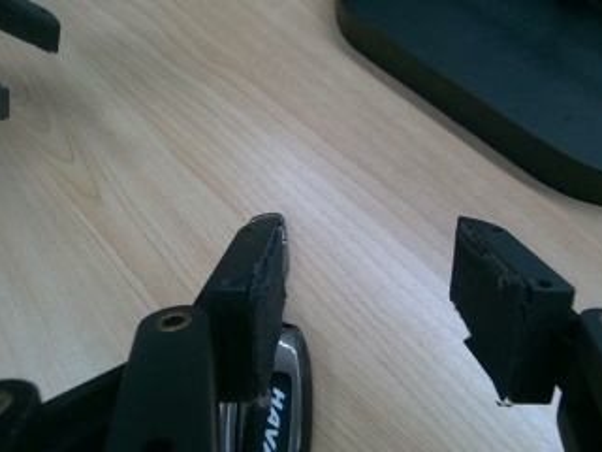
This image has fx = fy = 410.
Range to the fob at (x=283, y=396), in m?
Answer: 0.188 m
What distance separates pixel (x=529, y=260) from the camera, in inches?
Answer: 3.0 in
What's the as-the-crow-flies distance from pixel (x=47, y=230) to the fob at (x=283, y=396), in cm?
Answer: 18.3 cm
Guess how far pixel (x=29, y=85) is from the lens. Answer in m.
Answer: 0.327 m
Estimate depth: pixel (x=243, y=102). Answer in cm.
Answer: 28.8 cm
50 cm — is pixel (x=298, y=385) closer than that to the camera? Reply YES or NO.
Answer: YES
